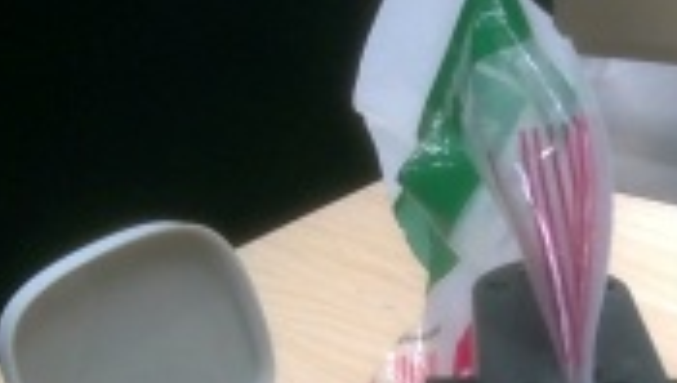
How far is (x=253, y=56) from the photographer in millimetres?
904

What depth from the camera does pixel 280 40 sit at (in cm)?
91.8

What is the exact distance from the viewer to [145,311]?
0.823 ft

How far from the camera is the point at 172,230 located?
0.25 m

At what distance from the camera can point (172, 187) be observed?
878 mm

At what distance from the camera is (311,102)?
953mm

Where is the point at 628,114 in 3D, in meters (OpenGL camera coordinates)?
(0.916, 0.246, -2.583)

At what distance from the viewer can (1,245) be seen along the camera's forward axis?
80.1 centimetres

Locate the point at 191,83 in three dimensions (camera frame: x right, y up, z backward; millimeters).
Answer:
(-140, 104, -871)

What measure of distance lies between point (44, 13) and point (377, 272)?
406mm

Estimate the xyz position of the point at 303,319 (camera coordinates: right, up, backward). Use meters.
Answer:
(-0.021, -0.082, -0.541)

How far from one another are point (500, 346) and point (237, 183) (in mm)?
837

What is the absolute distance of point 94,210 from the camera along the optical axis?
840mm

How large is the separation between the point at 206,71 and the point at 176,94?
4.0cm

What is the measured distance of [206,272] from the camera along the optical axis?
26.2 centimetres

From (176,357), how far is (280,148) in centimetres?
68.7
